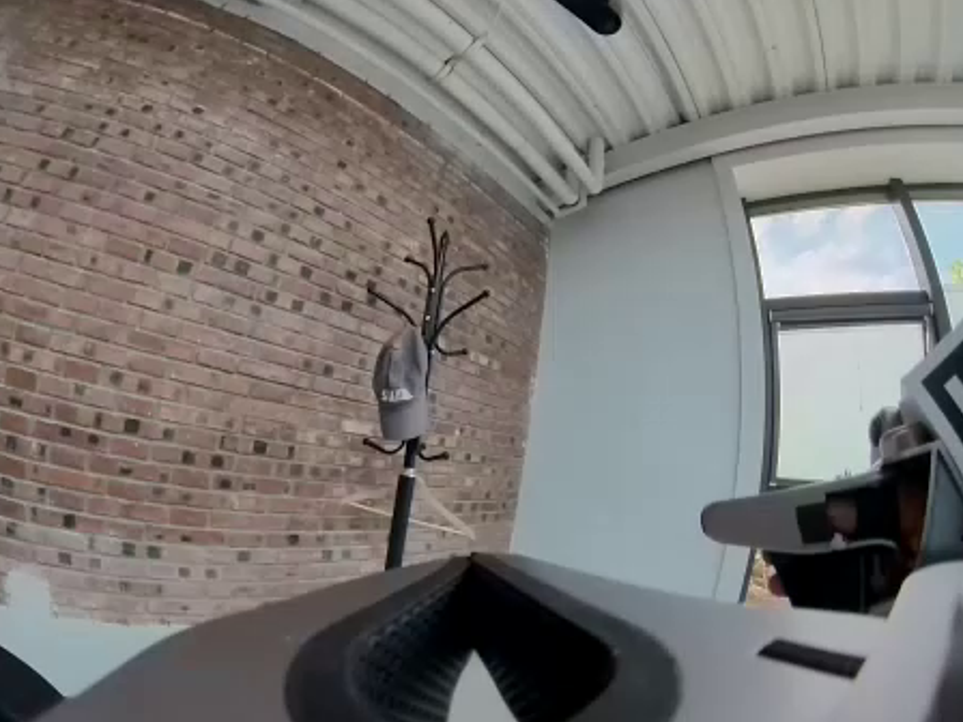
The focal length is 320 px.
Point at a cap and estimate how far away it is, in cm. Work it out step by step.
Position in the image: (400, 366)
Edges: (398, 334), (402, 439)
Apparent span = sqrt((402 - 398)**2 + (439 - 334)**2) = 105 px
Physical span ~ 28.7 cm
Distance = focal length * physical span / apparent span = 320 * 28.7 / 105 = 87.5 cm
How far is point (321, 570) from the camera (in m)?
1.100
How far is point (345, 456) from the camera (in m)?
1.181
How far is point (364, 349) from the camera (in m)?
1.238
